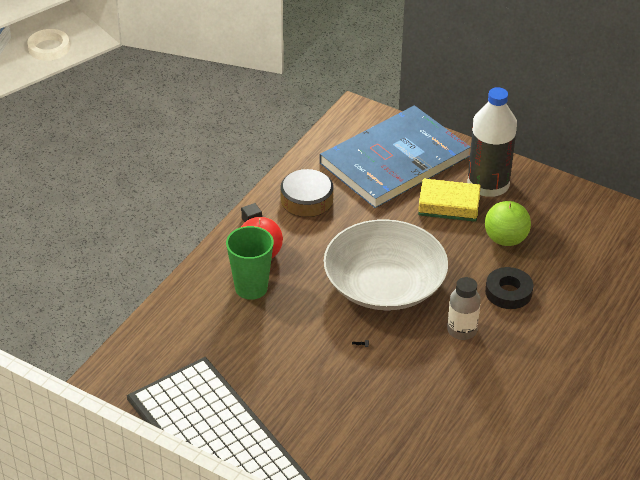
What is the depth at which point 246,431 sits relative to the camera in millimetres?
2066

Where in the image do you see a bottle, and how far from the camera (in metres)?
(464,309), 2.172 metres

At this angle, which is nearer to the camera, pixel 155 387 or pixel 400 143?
pixel 155 387

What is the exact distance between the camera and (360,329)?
2.230m

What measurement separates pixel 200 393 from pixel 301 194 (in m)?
0.424

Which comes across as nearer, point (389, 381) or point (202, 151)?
point (389, 381)

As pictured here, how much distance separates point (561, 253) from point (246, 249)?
49.4 centimetres

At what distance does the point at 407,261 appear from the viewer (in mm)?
2326

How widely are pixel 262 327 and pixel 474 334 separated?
313 millimetres

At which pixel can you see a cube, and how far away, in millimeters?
(250,212), 2379 millimeters

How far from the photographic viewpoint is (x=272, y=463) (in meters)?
2.026

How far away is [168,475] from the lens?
1.750m

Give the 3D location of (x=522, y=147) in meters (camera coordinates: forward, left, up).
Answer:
(2.819, -0.379, 0.173)

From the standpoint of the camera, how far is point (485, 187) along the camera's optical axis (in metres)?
2.435

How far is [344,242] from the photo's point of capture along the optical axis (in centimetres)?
232.0

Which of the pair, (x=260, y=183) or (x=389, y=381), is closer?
(x=389, y=381)

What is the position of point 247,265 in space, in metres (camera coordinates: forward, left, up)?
(2.212, 0.106, -0.037)

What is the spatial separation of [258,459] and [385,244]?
1.514 feet

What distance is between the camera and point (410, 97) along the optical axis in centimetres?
289.4
